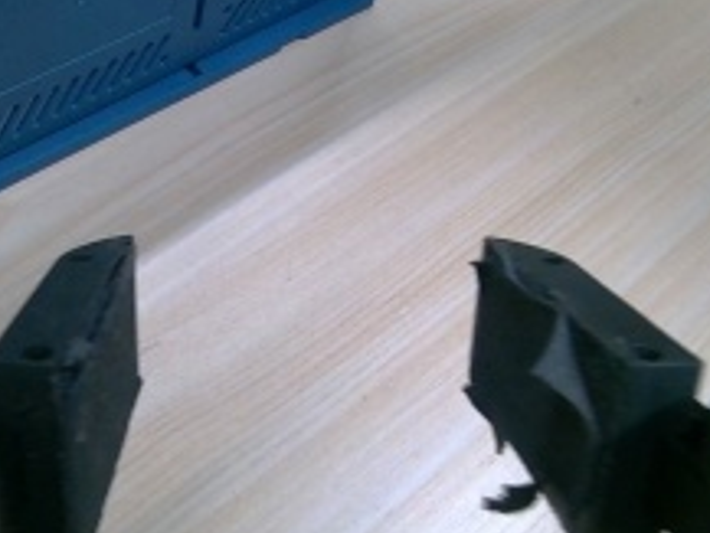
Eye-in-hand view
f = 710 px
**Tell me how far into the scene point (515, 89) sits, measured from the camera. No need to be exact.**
approx. 28 centimetres

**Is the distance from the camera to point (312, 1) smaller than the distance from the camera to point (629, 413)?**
no

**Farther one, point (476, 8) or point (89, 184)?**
point (476, 8)

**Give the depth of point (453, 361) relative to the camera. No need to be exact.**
approx. 22 centimetres

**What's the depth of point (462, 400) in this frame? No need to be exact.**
approx. 21 centimetres

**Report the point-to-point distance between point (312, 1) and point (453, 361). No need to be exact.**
approx. 14 centimetres

